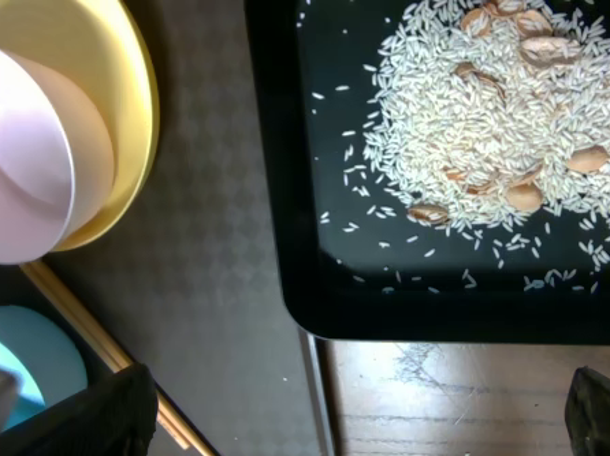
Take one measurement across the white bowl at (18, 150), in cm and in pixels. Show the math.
True span ≈ 11.2 cm
Edge pixels: (17, 56), (17, 262)
Span in pixels = 262 − 56 = 206 px
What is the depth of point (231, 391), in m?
0.30
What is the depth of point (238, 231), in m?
0.27
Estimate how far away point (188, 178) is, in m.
0.26
